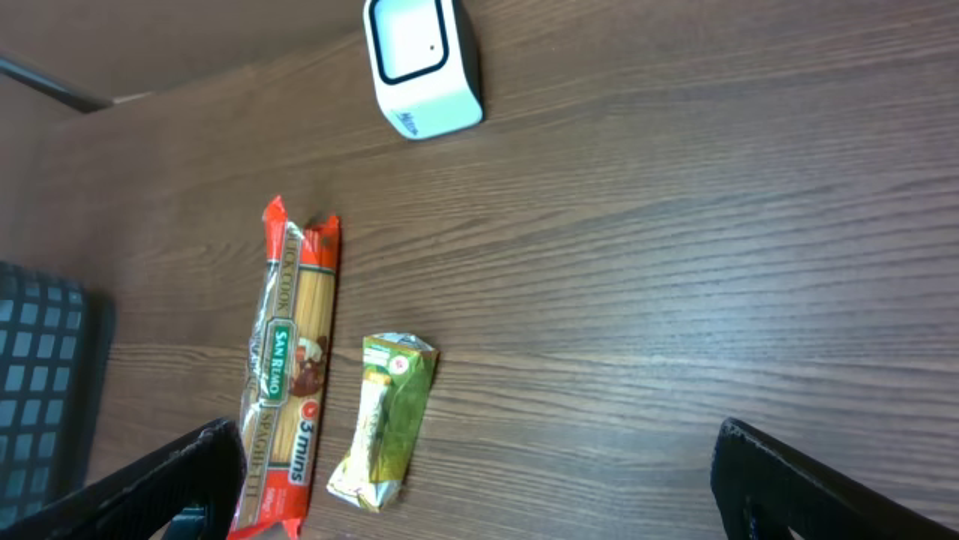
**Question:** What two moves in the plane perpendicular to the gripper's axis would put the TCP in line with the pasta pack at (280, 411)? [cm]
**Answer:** The in-plane displacement from the gripper axis to the pasta pack at (280, 411) amounts to 17.4 centimetres left and 22.3 centimetres down.

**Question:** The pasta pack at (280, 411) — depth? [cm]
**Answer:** By my estimate, the pasta pack at (280, 411) is 42.9 centimetres from the camera.

